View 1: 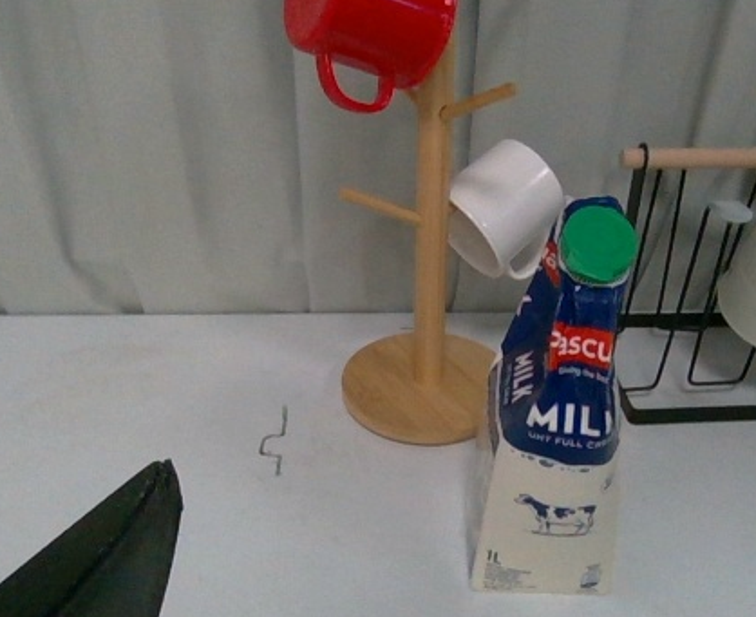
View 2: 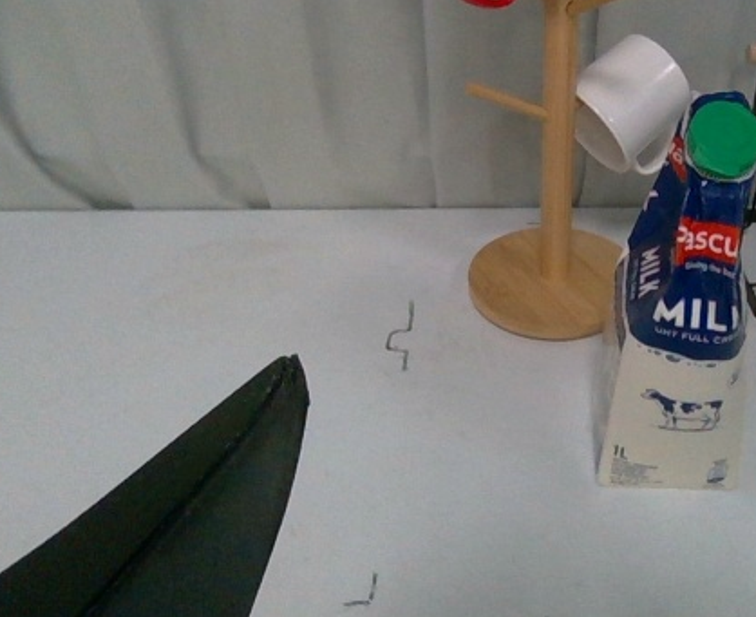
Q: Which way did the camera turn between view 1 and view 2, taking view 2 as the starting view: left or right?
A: right
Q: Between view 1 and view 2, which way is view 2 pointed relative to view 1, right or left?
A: left
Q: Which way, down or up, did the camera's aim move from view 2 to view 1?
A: up
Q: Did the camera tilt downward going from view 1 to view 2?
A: yes
